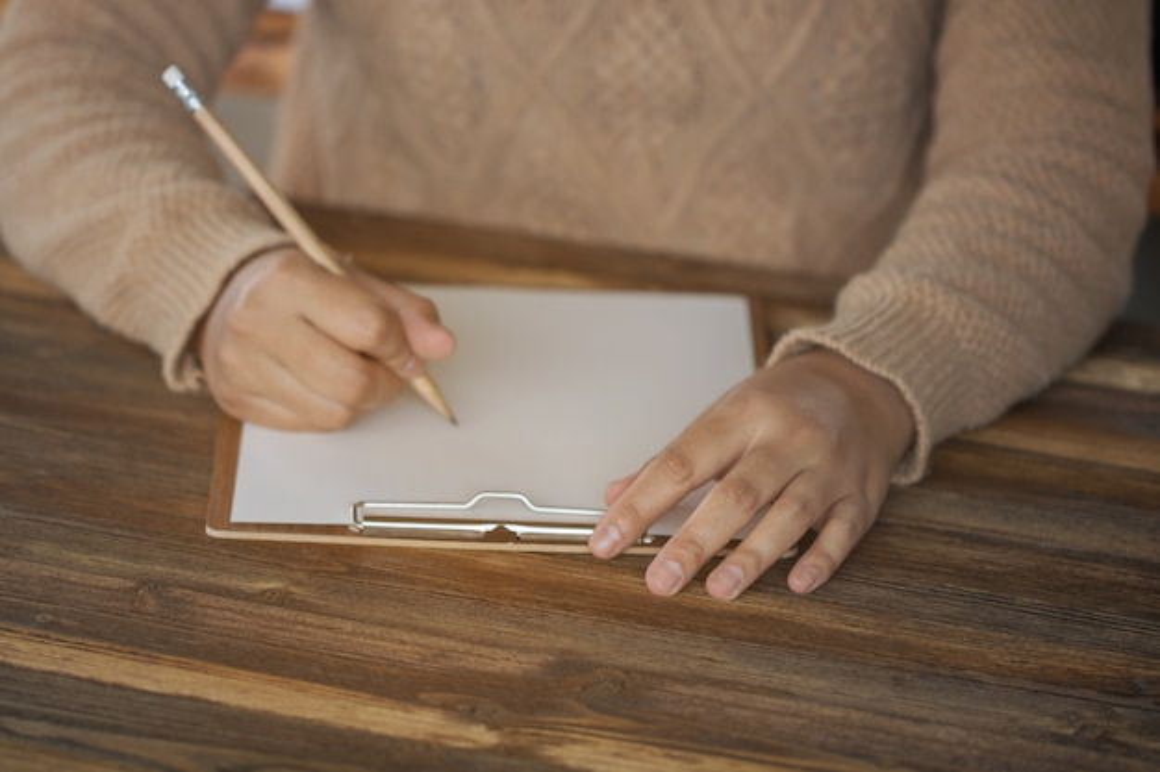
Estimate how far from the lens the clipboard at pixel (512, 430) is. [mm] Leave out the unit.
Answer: 893
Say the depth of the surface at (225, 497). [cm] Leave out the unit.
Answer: 83.8
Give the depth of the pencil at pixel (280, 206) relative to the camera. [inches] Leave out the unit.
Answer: 35.4
